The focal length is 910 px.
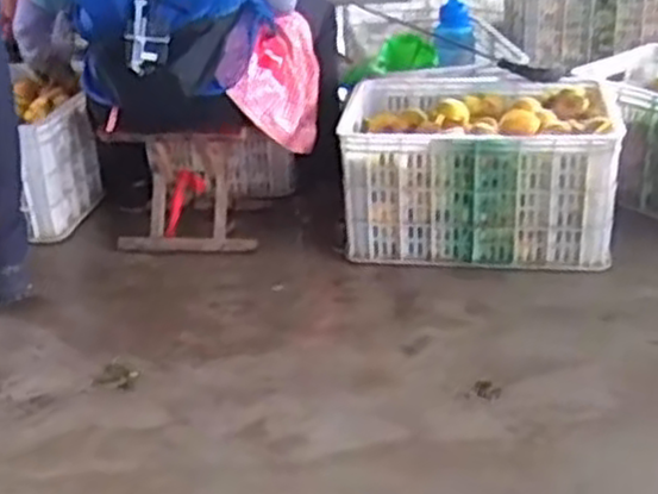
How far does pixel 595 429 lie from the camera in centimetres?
139.6

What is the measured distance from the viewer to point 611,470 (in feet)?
4.39

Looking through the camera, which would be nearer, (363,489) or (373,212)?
(363,489)

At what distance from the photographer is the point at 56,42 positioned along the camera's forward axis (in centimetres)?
178.1

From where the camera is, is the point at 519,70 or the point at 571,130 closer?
the point at 571,130

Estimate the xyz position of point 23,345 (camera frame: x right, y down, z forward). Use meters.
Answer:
(-0.545, 0.176, 1.604)

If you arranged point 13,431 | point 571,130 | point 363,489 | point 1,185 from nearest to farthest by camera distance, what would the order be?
point 363,489
point 13,431
point 571,130
point 1,185

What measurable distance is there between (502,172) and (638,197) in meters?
0.31

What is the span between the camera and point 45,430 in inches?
55.12

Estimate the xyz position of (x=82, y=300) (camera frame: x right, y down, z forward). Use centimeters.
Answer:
(-54.7, 11.9, 200.1)

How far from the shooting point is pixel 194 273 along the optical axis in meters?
2.01

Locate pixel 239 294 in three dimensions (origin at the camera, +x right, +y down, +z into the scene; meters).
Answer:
(-0.200, 0.106, 2.033)

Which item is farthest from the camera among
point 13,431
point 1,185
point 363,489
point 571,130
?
point 1,185

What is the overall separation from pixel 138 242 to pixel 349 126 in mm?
548

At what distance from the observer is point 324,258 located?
2.00 meters

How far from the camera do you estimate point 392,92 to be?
73.21 inches

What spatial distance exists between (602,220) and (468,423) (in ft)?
1.68

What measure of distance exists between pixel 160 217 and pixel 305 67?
0.46 m

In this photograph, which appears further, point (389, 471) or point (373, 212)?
point (373, 212)

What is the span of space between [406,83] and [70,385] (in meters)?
0.90

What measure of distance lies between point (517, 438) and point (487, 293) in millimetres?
433

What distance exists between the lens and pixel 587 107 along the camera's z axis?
1.78m

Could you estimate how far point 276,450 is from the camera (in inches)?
55.84
